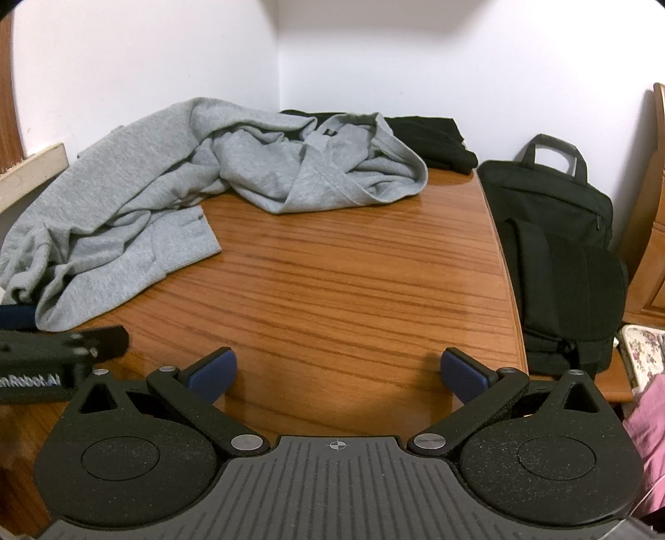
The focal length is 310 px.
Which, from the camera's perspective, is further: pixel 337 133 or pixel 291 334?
pixel 337 133

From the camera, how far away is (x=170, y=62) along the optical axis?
30.5cm

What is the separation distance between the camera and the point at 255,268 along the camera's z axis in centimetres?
21.4

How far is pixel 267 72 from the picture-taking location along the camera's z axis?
1.823 ft

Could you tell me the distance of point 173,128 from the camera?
0.244m

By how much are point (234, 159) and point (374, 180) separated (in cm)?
13.4

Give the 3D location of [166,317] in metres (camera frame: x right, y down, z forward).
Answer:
(-0.110, 0.022, 0.176)

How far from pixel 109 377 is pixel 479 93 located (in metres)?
0.727

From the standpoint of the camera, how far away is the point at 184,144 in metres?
0.254

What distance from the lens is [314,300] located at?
19.0 centimetres

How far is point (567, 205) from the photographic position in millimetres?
537

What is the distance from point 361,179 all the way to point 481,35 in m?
0.512

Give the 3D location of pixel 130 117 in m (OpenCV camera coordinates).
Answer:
(-0.254, -0.198, 0.276)

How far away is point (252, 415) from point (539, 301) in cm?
42.3

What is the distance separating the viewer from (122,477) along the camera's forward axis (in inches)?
1.53

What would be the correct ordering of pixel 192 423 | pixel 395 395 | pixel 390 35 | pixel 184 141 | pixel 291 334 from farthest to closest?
pixel 390 35, pixel 184 141, pixel 291 334, pixel 395 395, pixel 192 423

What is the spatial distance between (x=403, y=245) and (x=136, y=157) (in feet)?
0.791

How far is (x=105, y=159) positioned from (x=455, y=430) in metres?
0.293

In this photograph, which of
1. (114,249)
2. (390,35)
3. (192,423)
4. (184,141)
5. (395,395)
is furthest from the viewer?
(390,35)

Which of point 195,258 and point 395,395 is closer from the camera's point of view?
point 395,395

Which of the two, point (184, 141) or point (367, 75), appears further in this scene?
point (367, 75)

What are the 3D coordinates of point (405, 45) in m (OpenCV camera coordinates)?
(0.132, -0.484, 0.498)

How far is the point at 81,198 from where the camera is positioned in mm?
177
